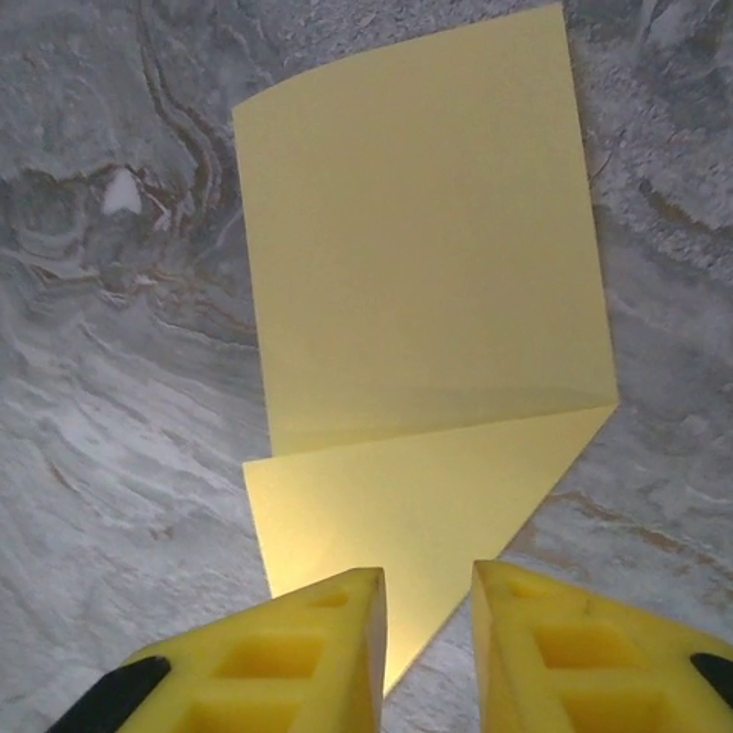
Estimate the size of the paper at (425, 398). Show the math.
Actual span ≈ 16.1 cm
Edges: (378, 51), (454, 604)
Apparent span = sqrt((454 - 378)^2 + (604 - 51)^2) = 558 px
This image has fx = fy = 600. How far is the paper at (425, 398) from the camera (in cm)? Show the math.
Distance = focal length * actual span / apparent span = 600 * 16.1 / 558 = 17.3 cm
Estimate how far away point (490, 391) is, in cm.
15.7
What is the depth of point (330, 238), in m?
0.182
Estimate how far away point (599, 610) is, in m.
0.073
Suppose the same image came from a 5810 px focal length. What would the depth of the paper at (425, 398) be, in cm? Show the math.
Distance = focal length * actual span / apparent span = 5810 * 16.1 / 558 = 167.6 cm
